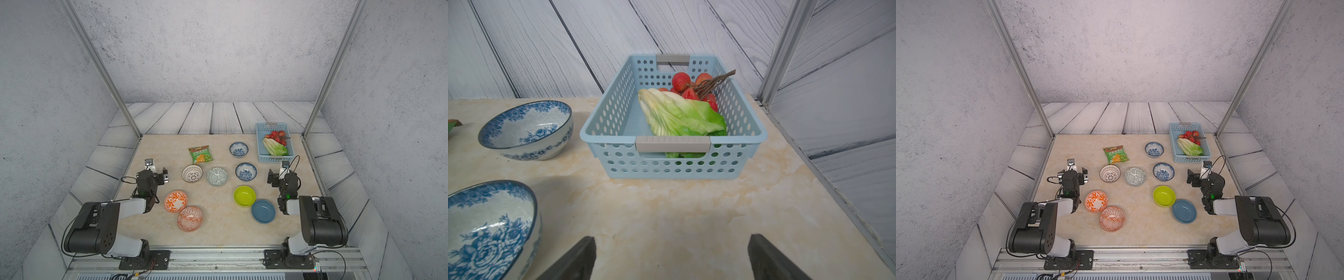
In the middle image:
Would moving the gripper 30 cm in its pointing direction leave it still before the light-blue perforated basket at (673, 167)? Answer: nope
